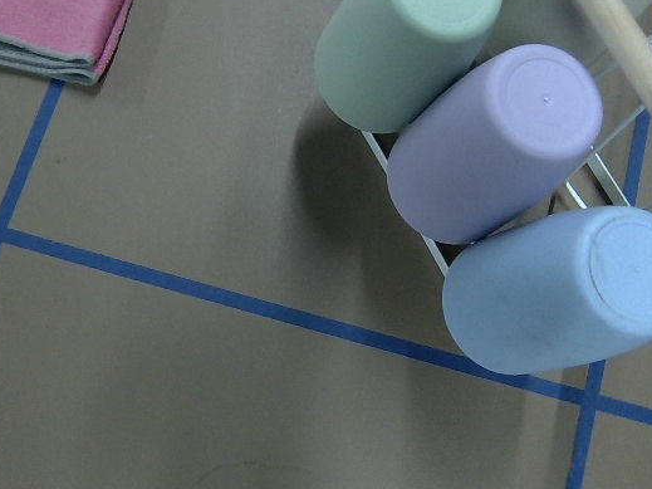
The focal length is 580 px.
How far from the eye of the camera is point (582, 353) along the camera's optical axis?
0.245 m

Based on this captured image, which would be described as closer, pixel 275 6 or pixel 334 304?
pixel 334 304

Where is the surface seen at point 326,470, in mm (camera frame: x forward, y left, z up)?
(360, 0, -141)

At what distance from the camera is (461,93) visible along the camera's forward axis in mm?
255

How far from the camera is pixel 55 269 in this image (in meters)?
0.376

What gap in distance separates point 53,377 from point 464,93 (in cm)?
29.7

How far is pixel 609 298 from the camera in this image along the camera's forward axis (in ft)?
0.732

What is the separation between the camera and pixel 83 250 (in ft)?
1.242

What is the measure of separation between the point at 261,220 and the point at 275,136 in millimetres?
60

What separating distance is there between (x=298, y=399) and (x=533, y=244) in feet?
0.608

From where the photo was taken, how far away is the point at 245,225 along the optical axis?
1.265 feet

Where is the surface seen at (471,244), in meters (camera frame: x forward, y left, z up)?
(0.326, -0.082, 0.000)

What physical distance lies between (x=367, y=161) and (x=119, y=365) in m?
0.210

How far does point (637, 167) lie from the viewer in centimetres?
40.5

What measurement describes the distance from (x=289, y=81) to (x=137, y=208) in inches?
5.36

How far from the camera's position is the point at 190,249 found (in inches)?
15.02

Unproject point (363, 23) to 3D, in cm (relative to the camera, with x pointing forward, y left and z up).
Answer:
(26.8, -1.7, 10.2)

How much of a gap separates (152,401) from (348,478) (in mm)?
131

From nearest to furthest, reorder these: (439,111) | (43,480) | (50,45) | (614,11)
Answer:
(614,11)
(439,111)
(43,480)
(50,45)

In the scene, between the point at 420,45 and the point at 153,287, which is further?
the point at 153,287

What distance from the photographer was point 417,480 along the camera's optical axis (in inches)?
14.21

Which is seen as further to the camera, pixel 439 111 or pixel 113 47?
pixel 113 47

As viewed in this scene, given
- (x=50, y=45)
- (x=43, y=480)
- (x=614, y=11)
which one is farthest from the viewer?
(x=50, y=45)
